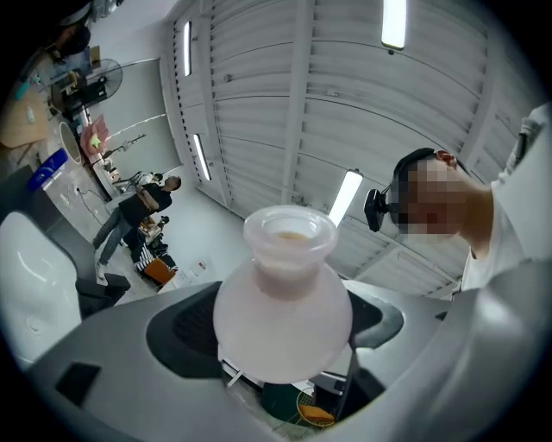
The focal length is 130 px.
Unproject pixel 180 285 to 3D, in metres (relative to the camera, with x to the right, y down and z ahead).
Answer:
(-1.893, 1.263, 2.013)

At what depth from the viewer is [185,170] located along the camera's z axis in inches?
144.27

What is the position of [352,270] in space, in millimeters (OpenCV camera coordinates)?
(1637, 1129, 2573)

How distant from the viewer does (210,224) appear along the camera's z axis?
3.416 meters

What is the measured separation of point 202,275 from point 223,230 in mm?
1275

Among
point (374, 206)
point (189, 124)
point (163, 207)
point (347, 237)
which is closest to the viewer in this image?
point (374, 206)

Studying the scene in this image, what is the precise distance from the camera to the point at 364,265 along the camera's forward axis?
2258 mm

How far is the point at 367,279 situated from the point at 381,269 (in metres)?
0.488

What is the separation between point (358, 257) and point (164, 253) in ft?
14.374

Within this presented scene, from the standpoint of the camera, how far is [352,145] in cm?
128.2

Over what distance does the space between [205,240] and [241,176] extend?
183.6 cm

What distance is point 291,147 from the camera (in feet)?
5.034

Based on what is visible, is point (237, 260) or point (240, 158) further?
point (237, 260)

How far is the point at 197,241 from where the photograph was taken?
3009 mm

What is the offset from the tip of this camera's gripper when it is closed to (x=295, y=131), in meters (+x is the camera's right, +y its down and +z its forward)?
(0.195, -1.135, 1.298)

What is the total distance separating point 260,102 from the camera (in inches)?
59.27

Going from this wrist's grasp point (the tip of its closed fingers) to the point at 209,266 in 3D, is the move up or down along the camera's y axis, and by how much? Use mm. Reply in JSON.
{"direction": "down", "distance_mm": 984}

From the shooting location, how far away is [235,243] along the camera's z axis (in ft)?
10.255

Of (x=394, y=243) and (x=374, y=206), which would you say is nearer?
(x=374, y=206)

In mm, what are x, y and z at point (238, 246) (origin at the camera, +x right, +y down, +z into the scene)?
(-989, 651, 3088)

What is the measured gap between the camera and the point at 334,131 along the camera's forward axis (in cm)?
129.8

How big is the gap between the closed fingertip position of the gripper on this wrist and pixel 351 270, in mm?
3144

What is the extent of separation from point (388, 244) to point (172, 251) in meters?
4.534

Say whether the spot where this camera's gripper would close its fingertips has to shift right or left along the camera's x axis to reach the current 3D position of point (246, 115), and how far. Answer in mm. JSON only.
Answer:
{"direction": "left", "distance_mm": 538}

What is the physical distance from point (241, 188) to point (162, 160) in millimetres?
2801

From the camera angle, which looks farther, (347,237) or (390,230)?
(347,237)

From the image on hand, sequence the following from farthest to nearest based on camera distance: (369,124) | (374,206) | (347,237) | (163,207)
(347,237) > (163,207) > (369,124) > (374,206)
